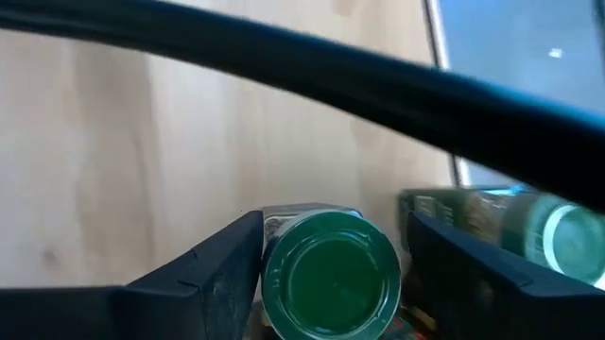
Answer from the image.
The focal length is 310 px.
- Which side of the lid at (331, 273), left or right from the camera's view, is nearer to the green-lidded spice jar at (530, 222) for a hand to reach in? Return JSON.
- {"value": "right"}
- Taking max over x of the image's centre point and the green-lidded spice jar, which would be picked, the object or the centre? Return JSON.
- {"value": "the object"}
